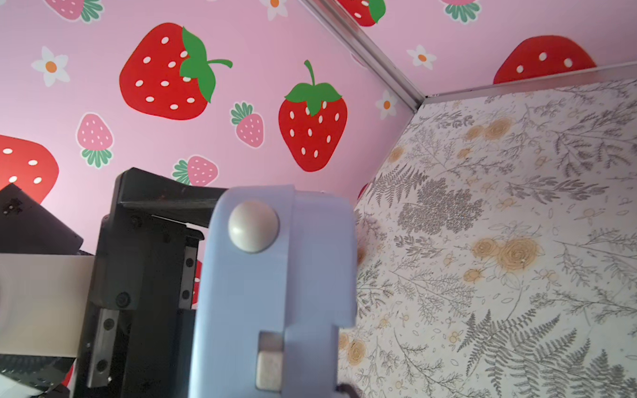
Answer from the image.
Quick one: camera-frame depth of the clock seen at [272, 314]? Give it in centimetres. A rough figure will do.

about 7 cm

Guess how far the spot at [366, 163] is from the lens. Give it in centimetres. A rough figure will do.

about 83 cm

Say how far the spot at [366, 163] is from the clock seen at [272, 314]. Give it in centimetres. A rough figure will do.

about 77 cm

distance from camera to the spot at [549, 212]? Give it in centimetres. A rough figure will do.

about 43 cm

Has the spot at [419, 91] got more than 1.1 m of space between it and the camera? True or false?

false

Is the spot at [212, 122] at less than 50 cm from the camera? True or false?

false

